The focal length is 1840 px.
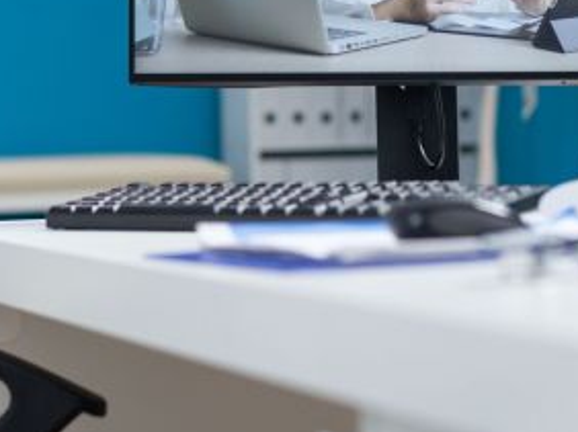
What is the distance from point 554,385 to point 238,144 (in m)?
3.62

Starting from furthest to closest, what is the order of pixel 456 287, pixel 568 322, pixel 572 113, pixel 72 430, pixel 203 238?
pixel 572 113
pixel 72 430
pixel 203 238
pixel 456 287
pixel 568 322

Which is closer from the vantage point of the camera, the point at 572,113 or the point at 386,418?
the point at 386,418

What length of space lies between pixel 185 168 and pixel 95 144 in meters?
0.70

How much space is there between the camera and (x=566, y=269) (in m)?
0.92

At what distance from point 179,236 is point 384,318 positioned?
60 centimetres

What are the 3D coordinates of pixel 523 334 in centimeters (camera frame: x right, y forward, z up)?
(9, 68, -4)

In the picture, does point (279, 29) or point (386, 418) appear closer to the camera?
point (386, 418)

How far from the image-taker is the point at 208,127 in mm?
4390

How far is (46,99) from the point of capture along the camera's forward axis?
4292 millimetres

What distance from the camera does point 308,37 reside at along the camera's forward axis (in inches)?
67.0

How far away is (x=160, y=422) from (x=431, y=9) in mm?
451

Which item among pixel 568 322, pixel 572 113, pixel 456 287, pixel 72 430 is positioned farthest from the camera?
pixel 572 113

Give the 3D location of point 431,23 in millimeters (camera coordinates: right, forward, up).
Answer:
(132, 1693, 178)

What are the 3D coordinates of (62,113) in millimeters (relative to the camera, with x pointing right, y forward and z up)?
(-529, 4308, 240)

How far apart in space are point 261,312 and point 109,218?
1.90 feet

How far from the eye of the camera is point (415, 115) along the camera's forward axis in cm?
177

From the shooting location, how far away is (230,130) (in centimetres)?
433

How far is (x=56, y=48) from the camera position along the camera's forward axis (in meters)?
4.29

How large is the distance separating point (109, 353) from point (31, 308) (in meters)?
0.38

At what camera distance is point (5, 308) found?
163 centimetres

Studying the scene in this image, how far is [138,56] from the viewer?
173 centimetres

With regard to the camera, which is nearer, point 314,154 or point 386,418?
point 386,418
